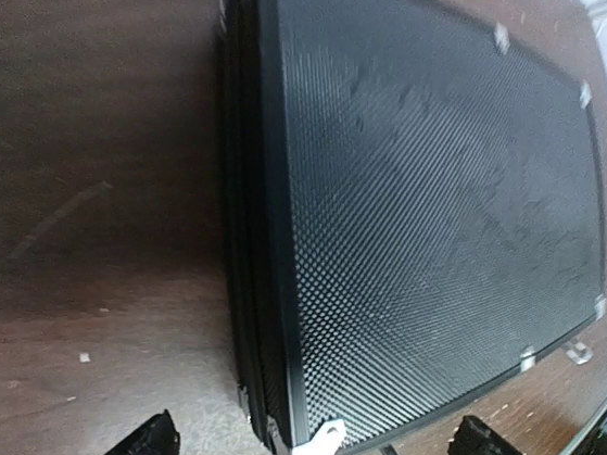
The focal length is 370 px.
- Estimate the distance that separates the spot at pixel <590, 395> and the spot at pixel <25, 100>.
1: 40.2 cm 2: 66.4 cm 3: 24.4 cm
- 2: 66.4 cm
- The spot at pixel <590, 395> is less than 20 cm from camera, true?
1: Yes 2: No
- 2: No
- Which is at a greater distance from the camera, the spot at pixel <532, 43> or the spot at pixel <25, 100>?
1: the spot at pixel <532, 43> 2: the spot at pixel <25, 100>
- 1: the spot at pixel <532, 43>
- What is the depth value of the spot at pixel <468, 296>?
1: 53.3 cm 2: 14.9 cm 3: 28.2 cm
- 2: 14.9 cm
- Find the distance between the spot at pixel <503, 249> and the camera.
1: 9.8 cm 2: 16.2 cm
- 2: 16.2 cm
